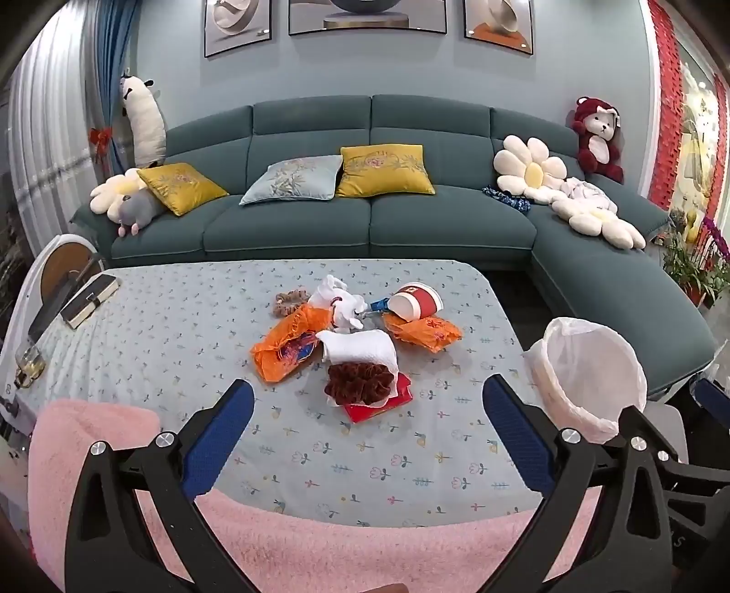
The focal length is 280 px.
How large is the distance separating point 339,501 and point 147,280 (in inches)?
29.72

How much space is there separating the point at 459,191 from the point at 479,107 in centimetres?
67.3

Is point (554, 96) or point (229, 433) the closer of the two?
point (229, 433)

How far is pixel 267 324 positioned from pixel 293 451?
0.838 ft

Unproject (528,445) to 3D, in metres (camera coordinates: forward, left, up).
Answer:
(0.073, -0.054, -0.050)

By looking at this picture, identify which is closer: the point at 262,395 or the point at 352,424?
the point at 352,424

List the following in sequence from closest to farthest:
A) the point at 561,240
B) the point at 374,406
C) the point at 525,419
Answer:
the point at 525,419
the point at 374,406
the point at 561,240

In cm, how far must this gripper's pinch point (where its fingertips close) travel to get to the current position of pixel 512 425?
7.1

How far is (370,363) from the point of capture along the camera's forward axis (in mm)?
366

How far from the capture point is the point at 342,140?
1381 mm

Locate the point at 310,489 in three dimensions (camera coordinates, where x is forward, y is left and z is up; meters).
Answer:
(0.265, 0.065, -0.224)

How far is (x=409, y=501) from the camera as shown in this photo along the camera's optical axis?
25.3cm

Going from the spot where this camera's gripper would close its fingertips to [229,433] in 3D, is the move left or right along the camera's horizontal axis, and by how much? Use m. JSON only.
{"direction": "left", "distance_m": 0.052}

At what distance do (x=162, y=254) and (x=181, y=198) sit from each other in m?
0.301

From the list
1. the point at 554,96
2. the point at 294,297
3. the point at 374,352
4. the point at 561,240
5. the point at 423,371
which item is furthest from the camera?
the point at 554,96

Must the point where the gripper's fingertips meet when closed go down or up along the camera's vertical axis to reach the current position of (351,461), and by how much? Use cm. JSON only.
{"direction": "down", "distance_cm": 16.5}

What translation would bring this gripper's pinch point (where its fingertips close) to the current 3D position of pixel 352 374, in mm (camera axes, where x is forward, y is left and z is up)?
(223, 18, -66)

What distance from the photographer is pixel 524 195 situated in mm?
1270

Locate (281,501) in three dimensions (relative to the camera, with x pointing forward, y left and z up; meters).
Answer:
(0.249, 0.098, -0.237)

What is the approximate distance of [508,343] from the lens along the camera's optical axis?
0.446 metres

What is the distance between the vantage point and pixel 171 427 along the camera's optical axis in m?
0.308

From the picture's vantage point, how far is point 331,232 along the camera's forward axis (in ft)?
3.372

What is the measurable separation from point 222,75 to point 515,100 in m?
1.945

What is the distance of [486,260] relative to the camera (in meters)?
1.076

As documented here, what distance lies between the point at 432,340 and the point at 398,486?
0.685 ft

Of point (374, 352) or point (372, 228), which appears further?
point (372, 228)

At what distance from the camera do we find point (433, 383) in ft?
1.284
